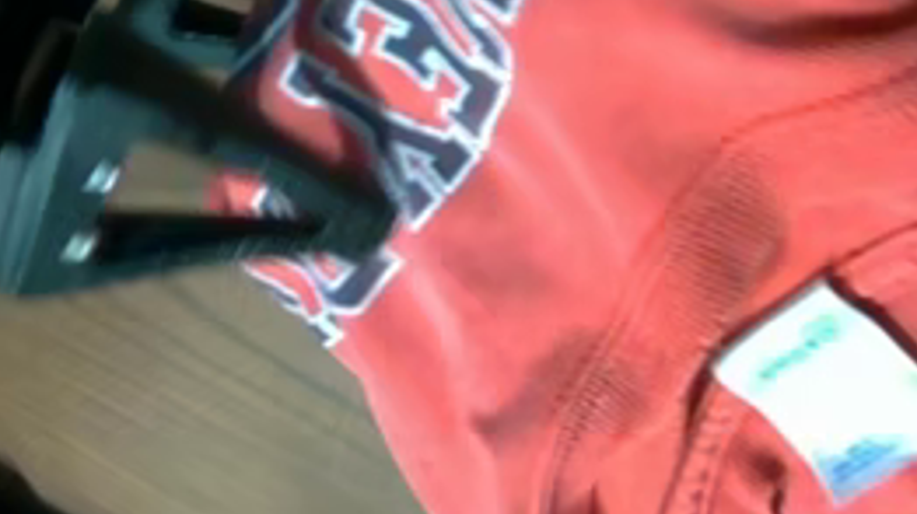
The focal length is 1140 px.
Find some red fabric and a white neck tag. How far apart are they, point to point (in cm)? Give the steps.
Red fabric: pixel (890, 68), depth ≈ 17.6 cm
White neck tag: pixel (820, 372), depth ≈ 19.8 cm
Difference in the image plane ≈ 5.1 cm
Depth difference = 19.8 - 17.6 = 2.2 cm
Total distance = √(difference in the image plane² + depth difference²) = √(5.1² + 2.2²) = 5.6 cm
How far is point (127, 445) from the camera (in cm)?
42.1
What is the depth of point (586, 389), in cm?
21.7
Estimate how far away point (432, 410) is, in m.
0.240
